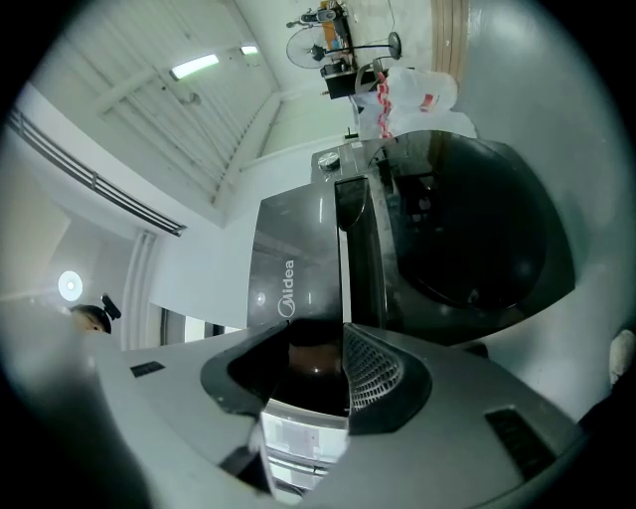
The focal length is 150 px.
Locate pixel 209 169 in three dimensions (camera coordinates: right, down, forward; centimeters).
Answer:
(-165.1, -123.9, 181.9)

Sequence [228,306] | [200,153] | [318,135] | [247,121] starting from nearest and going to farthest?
[228,306] < [200,153] < [318,135] < [247,121]

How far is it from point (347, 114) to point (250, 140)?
200.7cm

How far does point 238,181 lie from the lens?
213.8 cm

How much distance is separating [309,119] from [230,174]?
207.0cm

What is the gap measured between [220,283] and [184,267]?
0.991 m

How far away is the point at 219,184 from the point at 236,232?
104.3cm

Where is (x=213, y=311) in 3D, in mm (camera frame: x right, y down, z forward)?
(-1205, 695, 1454)

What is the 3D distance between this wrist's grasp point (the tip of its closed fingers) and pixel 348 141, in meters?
2.177

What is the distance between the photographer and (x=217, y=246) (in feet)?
5.788

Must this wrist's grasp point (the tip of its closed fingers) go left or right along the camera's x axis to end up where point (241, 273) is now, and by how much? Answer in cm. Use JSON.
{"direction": "left", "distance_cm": 80.7}

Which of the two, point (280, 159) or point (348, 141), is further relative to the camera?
point (280, 159)

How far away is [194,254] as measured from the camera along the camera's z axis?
186.8 centimetres

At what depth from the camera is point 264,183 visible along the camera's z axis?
74.83 inches

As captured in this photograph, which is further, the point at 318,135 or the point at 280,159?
the point at 318,135

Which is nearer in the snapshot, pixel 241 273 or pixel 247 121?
pixel 241 273

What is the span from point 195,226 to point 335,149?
210.7 centimetres

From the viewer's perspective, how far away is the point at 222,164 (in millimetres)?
2061

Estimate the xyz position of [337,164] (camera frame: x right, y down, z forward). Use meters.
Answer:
(0.056, -0.255, 0.405)

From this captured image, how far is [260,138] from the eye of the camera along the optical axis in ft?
8.929

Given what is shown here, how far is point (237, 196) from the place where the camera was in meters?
1.991

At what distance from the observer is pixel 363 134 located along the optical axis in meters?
1.357

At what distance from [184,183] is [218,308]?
1.632 metres

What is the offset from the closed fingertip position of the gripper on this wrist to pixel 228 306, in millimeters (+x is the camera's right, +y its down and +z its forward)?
(-957, 542, 1311)

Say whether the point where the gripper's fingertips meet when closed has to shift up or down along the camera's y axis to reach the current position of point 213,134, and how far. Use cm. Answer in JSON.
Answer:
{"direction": "up", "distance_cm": 197.1}

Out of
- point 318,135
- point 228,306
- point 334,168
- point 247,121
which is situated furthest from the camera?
point 247,121

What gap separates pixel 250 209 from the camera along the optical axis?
70.60 inches
